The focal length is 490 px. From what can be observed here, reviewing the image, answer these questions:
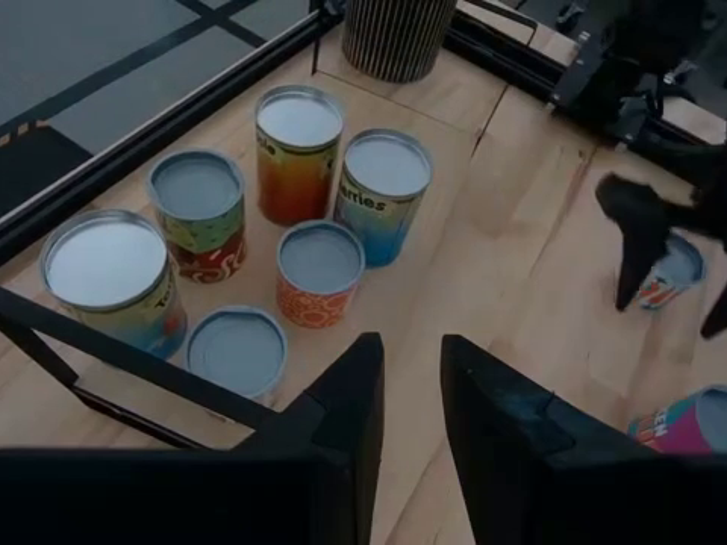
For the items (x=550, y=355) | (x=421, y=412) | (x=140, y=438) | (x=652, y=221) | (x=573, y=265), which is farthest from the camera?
(x=573, y=265)

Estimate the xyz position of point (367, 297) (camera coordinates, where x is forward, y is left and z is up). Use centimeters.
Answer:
(45.7, -0.4, -2.3)

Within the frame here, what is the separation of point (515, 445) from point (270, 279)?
1.190 ft

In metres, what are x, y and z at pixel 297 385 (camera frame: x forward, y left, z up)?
(0.368, 0.049, -0.085)

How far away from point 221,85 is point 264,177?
0.763 feet

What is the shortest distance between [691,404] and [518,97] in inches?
18.32

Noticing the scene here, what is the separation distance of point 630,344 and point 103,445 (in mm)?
484

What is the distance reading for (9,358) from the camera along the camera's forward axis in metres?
0.380

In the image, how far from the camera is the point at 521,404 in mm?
72

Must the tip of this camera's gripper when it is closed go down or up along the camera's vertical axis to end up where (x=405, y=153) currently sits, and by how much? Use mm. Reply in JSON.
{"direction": "up", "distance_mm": 110}

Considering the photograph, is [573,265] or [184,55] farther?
[184,55]

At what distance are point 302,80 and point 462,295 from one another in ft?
1.116

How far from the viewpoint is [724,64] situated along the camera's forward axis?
8.168ft

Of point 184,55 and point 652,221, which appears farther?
point 184,55

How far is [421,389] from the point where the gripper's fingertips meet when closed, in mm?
329

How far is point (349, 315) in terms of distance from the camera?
429 millimetres

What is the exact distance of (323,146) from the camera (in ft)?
1.199

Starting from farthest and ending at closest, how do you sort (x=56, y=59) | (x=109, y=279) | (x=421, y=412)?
(x=56, y=59) > (x=421, y=412) > (x=109, y=279)

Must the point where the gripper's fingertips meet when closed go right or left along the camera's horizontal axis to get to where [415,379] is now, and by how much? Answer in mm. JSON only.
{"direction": "right", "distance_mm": 33}

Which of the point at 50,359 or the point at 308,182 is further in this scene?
the point at 308,182

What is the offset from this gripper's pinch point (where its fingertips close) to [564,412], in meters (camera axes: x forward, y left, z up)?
(-0.040, -0.016, 0.000)

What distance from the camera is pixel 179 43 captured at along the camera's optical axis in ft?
6.451

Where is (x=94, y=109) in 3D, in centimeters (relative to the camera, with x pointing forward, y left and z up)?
(169.0, 91.7, 55.6)

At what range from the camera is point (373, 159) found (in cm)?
36.2

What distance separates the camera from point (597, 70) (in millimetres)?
628

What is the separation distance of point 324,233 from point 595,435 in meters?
0.319

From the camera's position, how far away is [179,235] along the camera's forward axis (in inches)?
13.51
